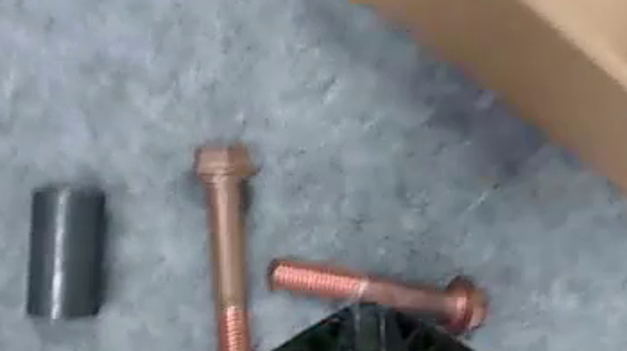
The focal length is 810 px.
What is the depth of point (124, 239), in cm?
22.5
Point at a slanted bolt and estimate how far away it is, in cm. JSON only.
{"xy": [224, 260], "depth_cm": 22.8}
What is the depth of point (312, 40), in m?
0.25
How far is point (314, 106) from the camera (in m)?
0.25
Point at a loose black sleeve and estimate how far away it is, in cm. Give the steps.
Position in the image: (68, 248)
Opposite edges: (64, 318), (71, 184)
Apparent span = √((71 - 64)² + (318 - 184)²) = 134 px
Actual span ≈ 3.4 cm
Depth = focal length · actual span / apparent span = 810 · 3.4 / 134 = 20.6 cm
